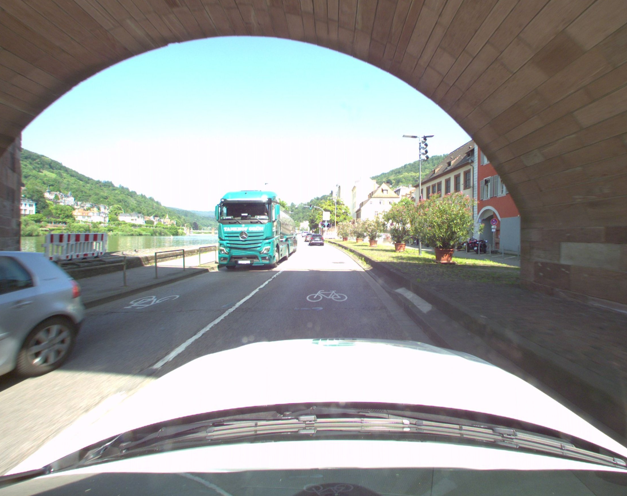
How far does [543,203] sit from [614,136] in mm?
1755

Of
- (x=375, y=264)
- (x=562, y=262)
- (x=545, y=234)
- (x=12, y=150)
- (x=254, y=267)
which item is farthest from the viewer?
(x=254, y=267)

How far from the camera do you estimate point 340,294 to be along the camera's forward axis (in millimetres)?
7208

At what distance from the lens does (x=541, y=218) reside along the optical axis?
4876 millimetres

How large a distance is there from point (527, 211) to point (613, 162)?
1989 mm

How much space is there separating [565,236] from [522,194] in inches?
42.5

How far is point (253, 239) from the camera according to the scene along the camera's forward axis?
477 inches

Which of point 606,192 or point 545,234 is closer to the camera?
point 606,192

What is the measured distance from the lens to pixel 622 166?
318 cm

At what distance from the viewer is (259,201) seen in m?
12.6

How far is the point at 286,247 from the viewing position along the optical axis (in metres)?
16.6

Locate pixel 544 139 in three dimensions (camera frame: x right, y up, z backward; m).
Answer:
(3.54, 1.64, -3.94)

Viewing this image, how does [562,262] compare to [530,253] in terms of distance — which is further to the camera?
[530,253]

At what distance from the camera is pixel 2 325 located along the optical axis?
2964 mm

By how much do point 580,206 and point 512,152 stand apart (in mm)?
1353

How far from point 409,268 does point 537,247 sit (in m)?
4.00

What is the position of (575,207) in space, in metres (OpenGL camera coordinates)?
(4.16, 0.62, -4.10)

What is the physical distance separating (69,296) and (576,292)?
7.34 metres

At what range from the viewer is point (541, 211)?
4.84 meters

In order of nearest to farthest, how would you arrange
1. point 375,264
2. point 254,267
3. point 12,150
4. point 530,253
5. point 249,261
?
1. point 530,253
2. point 12,150
3. point 375,264
4. point 249,261
5. point 254,267

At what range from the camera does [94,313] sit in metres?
4.08

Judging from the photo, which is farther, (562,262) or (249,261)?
(249,261)

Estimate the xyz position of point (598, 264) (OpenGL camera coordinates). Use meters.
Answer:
(4.22, -0.25, -3.84)
